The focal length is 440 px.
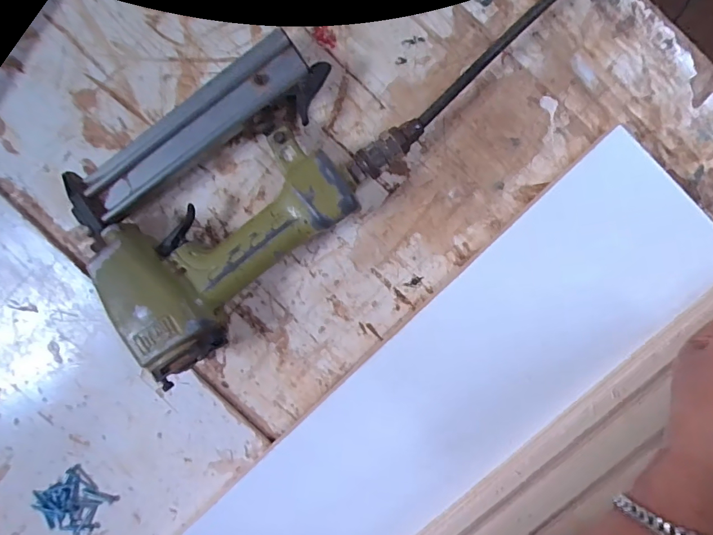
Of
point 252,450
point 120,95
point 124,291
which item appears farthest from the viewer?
point 252,450

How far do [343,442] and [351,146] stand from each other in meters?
0.235

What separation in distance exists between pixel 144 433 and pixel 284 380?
137mm

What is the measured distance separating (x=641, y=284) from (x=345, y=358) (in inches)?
8.78

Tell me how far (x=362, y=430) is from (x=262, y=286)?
0.463ft

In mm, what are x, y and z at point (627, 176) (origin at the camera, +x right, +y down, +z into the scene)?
(186, -63, 301)

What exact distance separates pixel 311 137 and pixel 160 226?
14.0 cm

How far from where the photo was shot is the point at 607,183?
303 mm

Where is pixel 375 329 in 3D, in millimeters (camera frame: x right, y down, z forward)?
(15, 50, 352)

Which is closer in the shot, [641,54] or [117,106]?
[641,54]

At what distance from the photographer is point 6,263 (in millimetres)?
369

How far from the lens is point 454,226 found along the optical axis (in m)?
0.335

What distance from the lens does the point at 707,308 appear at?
0.294 m

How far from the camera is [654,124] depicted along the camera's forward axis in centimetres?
31.2

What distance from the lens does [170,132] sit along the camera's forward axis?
12.71 inches

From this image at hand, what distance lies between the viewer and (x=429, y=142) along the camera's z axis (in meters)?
0.326

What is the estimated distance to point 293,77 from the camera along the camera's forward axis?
298mm

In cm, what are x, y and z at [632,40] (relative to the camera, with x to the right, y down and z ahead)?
(19.3, -15.9, 30.6)

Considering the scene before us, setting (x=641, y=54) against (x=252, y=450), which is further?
(x=252, y=450)

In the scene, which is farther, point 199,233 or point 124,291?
point 199,233

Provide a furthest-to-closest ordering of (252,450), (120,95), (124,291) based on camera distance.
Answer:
(252,450) → (120,95) → (124,291)

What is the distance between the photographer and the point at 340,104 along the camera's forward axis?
328 millimetres
